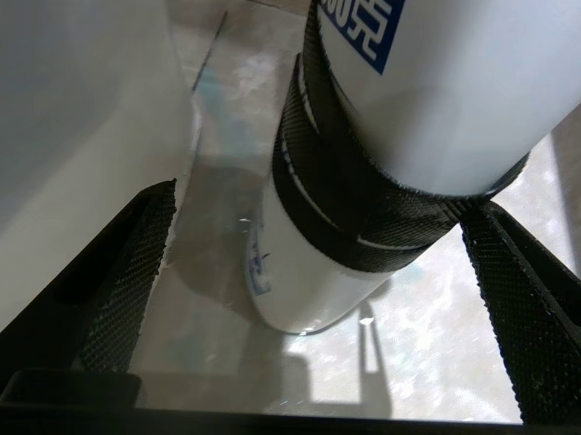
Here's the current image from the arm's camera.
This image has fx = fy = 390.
### Depth reading at the spot at (394,88)? (in cm) A rough figure will do. Leave out the unit.
8

### For my depth test, please say which of the spot at (201,217) and the spot at (193,42) is the farther object.
spot at (193,42)

### The spot at (373,80) from the spot at (279,29), distance? (in cm) A rough figure will do. Leave out the unit.
33

### What's the range from the camera to the spot at (409,337)? (in cm) A rough figure will do. Leave out the unit.
24

### Please determine whether the spot at (479,312) is closer to the camera than the spot at (373,80). Reply YES or NO.
NO

### Tell me the distance between the camera and the spot at (279,29). (in cm) A rough figure will do. Leave out the unit.
37

